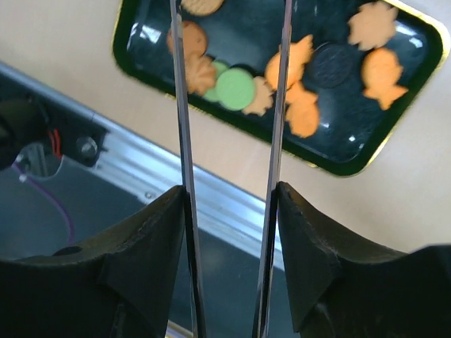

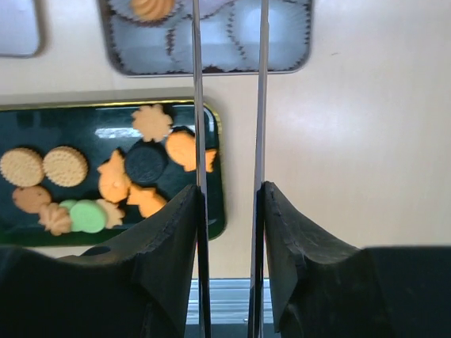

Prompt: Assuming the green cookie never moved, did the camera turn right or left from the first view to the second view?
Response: right

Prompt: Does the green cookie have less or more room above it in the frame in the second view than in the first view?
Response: more

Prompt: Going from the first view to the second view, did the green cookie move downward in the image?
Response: yes

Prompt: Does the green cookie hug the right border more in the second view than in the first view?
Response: no

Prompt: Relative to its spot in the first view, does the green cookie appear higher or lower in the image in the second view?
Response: lower

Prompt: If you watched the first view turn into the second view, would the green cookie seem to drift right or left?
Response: left

